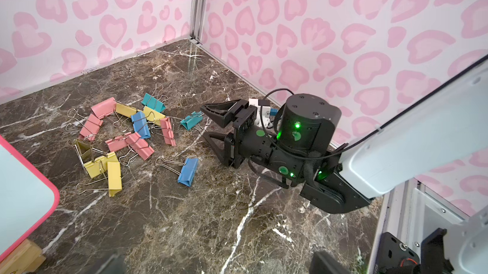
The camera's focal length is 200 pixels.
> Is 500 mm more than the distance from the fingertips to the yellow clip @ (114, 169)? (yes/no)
Yes
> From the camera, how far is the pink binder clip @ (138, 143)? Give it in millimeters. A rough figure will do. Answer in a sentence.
The camera sees the pink binder clip @ (138, 143) at a depth of 372 mm.
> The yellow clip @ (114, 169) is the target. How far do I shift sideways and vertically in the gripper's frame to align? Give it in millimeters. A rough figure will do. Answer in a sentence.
In the tool frame, pointing the fingers straight at the yellow clip @ (114, 169) calls for a shift of 174 mm left and 93 mm down.
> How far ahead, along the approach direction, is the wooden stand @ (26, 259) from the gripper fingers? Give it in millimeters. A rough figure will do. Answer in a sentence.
The wooden stand lies ahead of the gripper tips, along the gripper axis, by 85 mm.
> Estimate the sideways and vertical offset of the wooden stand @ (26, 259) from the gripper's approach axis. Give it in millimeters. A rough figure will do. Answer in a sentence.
To center the wooden stand @ (26, 259) on the tool axis, the gripper moves 217 mm left and 118 mm down.
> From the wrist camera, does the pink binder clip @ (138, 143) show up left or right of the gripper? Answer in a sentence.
Relative to the end effector, the pink binder clip @ (138, 143) falls on the left.
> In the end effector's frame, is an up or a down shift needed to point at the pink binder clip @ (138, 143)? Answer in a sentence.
For pointing at the pink binder clip @ (138, 143), the required vertical shift in the gripper's frame is down.
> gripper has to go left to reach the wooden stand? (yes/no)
Yes
